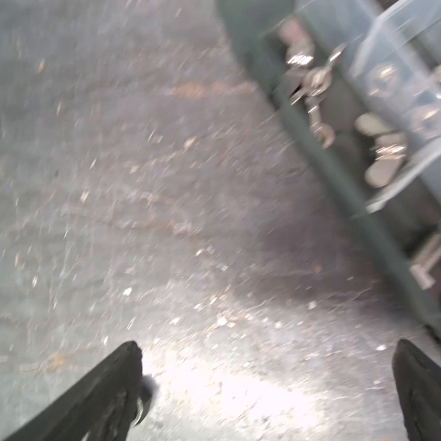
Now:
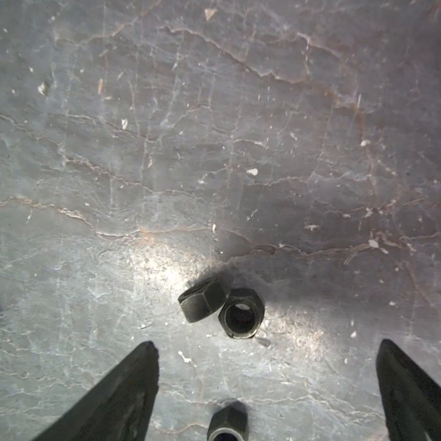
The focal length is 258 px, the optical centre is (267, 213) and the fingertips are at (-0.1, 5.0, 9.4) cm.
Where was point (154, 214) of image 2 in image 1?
[60, 342]
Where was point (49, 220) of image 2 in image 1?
out of view
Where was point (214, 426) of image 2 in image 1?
out of view
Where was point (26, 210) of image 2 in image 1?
out of view
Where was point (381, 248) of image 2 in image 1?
[227, 323]
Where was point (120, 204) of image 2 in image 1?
[35, 341]
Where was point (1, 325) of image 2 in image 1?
out of view
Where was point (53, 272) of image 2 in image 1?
out of view
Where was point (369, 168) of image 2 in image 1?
[206, 268]
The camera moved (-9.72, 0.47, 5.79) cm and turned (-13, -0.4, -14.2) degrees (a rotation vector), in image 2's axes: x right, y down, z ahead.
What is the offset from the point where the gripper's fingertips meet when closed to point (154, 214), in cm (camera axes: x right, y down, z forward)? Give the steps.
Match in image 1: (60, 342)
Lens distortion: small
With the camera's turn undone = (60, 342) rotated by (13, 0.4, 14.2) degrees = (58, 226)
Shift in x = 58 − 154 = -96 px
Pixels from centre = 58 − 267 = -209 px
Depth = (focal length × move right − pixels from centre × move ahead) / shift = (258 × (-9.72) − (-209) × 5.79) / (-96) = (-2507.76 − (-1210.11)) / (-96) = -1297.65 / (-96) = 13.5 cm
Right of the camera = (x − centre x) × depth / focal length = (154 − 267) × 13.5 / 258 = -5.9 cm
Down from the camera = (y − centre y) × depth / focal length = (214 − 213) × 13.5 / 258 = 0.1 cm
From the fingertips = (right, down, depth) − fingertips = (-5.9, 0.1, 13.5) − (-0.1, 5.0, 9.4) = (-5.8, -4.9, 4.1) cm
Would the fingertips close on that exact spot? no
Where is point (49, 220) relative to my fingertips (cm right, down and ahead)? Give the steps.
Match in image 1: out of view, so can't triangulate
Depth ≈ 14.1 cm
Right of the camera = (x − centre x) × depth / focal length = (49 − 267) × 14.1 / 258 = -11.9 cm
Down from the camera = (y − centre y) × depth / focal length = (220 − 213) × 14.1 / 258 = 0.4 cm
From the fingertips = (right, down, depth) − fingertips = (-11.9, 0.4, 14.1) − (-0.1, 5.0, 9.4) = (-11.8, -4.6, 4.7) cm
Would the fingertips close on that exact spot? no
